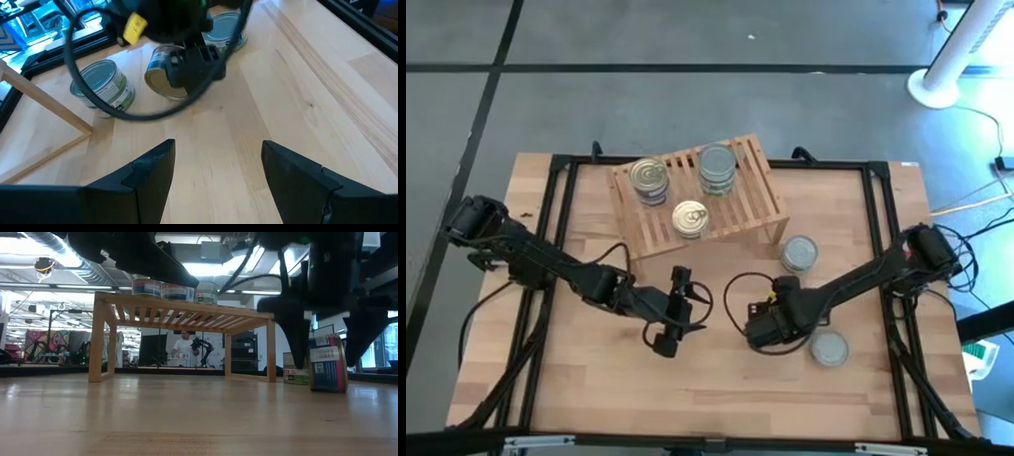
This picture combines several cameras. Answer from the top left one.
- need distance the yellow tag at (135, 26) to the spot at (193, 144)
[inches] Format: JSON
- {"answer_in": 6.3}
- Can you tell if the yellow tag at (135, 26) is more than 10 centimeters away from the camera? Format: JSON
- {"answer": true}
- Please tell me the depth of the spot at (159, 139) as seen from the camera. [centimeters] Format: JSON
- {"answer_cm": 29.9}
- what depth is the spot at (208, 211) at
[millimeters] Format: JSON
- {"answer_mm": 223}
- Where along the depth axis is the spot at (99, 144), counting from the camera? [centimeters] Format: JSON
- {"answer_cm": 33.0}
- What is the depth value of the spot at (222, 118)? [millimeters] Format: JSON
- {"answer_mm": 287}
